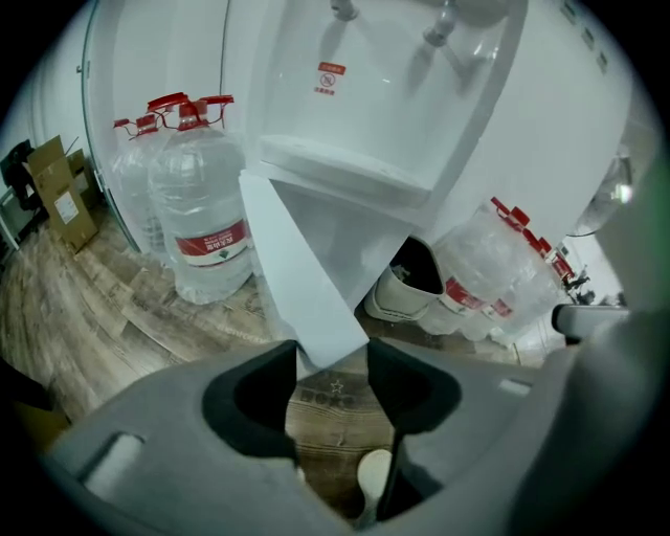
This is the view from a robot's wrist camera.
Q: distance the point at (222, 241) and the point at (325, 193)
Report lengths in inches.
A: 11.3 inches
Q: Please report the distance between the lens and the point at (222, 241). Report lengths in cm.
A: 33.2 centimeters
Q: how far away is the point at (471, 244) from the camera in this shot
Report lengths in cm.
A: 35.7 centimeters
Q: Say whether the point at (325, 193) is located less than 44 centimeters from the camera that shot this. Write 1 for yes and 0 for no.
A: 1
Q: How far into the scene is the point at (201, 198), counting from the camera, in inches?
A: 9.5 inches
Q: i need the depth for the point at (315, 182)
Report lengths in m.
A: 0.202 meters
